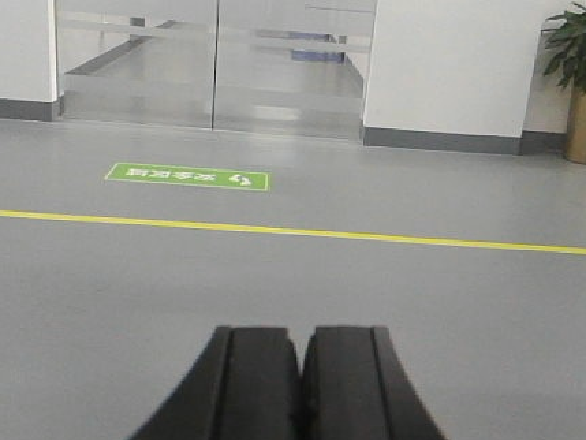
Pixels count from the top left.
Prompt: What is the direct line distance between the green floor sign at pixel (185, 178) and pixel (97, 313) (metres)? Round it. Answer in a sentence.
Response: The straight-line distance between the green floor sign at pixel (185, 178) and pixel (97, 313) is 1.3 m.

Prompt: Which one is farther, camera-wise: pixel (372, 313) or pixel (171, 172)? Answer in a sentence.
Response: Comparing how far pixel (372, 313) and pixel (171, 172) are from the camera, the farther is pixel (171, 172).

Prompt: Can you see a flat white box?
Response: no

